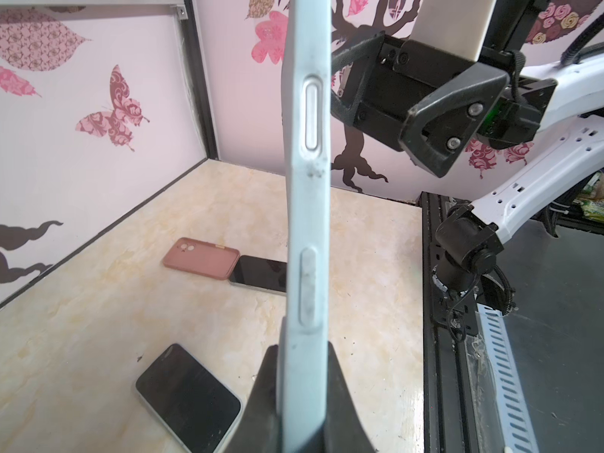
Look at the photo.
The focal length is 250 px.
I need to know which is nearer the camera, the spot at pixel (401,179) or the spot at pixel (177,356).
spot at pixel (177,356)
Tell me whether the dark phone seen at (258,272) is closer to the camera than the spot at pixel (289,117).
no
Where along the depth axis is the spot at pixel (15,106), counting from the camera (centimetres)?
43.5
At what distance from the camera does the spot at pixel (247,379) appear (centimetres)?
37.7
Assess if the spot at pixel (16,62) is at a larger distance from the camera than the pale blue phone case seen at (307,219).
yes
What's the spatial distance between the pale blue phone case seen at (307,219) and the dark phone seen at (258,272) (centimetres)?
46.9
